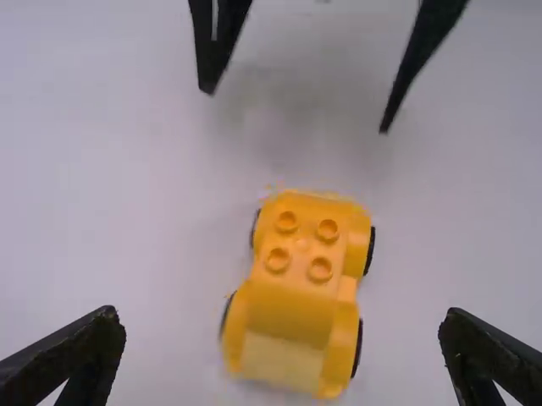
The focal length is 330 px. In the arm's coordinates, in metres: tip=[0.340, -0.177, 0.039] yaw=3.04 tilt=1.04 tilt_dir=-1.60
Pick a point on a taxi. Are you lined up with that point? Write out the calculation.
Taxi: pixel (298, 292)
Spot straight below the gripper: (292, 352)
Gap right in the picture ≈ 0.004 m
Gap up in the picture ≈ 0.019 m
Picture right, in the arm's axes = (cos(yaw), sin(yaw)) = (cos(3.04), sin(3.04)) = (-0.995, 0.101)
Picture up, in the arm's axes = (-sin(yaw), cos(yaw)) = (-0.101, -0.995)
Move = gap right · picture right + gap up · picture up = 0.004 · (-0.995, 0.101) + 0.019 · (-0.101, -0.995) = (-0.006, -0.019) m
New position = tip + move = (0.340, -0.177) + (-0.006, -0.019) = (0.334, -0.196) m
Length of the move = √((-0.006)² + (-0.019)²) = 0.01992 m
Lined up (within 0.02 m)? 0.01992 < 0.02, so yes
